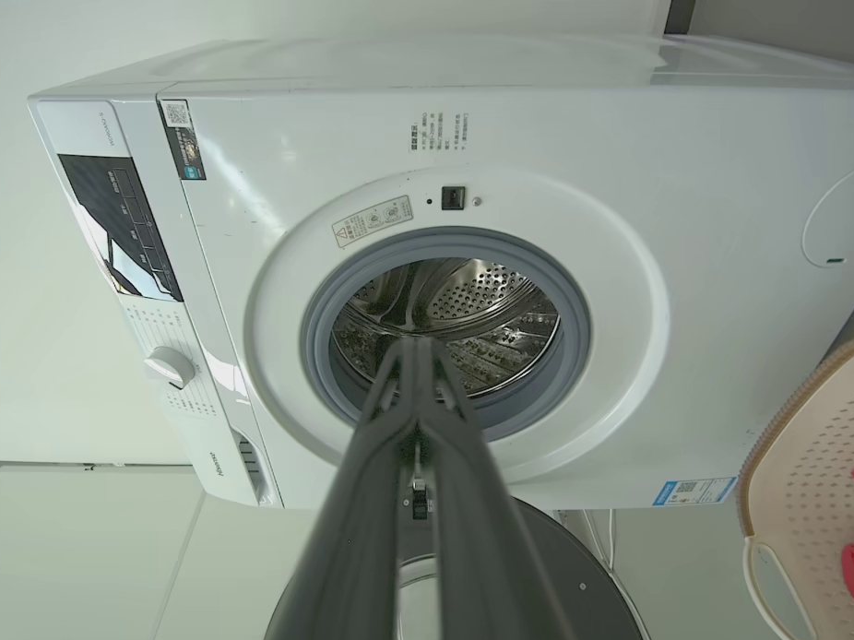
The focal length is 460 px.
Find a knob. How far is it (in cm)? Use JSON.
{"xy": [166, 361], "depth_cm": 52.3}
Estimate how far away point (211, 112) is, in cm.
36.4
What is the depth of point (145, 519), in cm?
131.9
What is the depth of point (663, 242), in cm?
43.4
